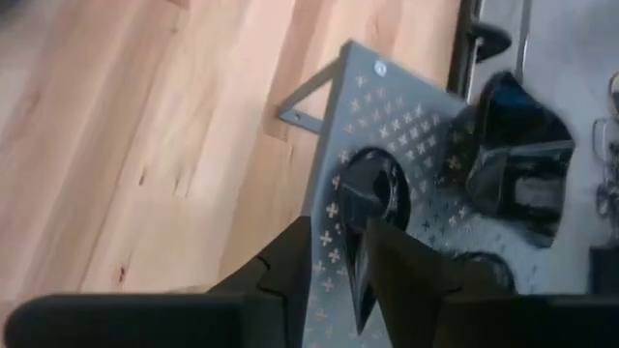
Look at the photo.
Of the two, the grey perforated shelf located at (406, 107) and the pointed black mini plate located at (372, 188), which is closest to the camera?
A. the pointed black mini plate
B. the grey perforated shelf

A

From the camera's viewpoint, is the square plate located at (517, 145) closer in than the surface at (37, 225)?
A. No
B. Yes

B

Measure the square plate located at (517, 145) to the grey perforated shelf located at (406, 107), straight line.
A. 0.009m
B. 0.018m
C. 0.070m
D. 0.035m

C

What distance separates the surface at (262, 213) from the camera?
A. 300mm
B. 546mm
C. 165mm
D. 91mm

A

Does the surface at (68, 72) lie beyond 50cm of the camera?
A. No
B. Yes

A

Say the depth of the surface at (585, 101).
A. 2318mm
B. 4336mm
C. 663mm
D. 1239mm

A

